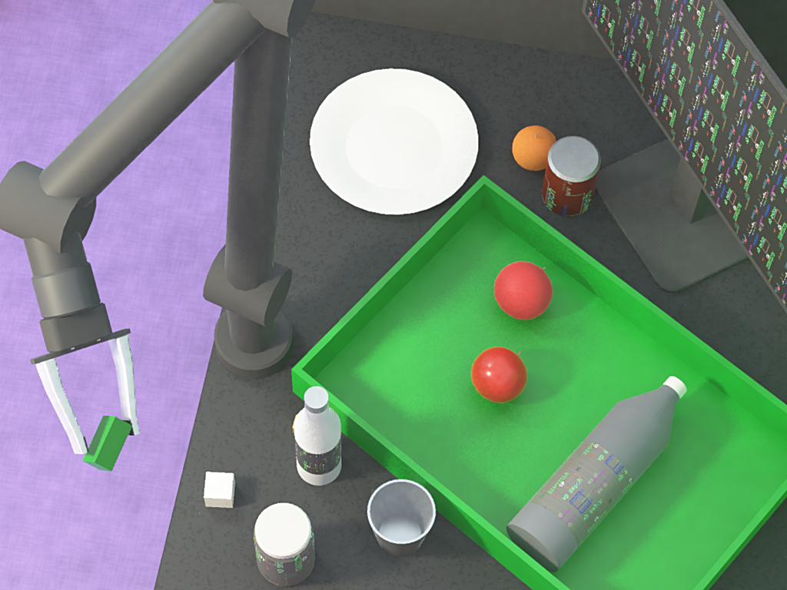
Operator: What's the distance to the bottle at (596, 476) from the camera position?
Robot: 9 ft
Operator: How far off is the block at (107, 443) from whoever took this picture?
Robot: 8 ft
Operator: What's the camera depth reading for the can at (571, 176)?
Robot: 9 ft
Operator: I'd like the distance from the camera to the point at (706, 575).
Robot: 8 ft
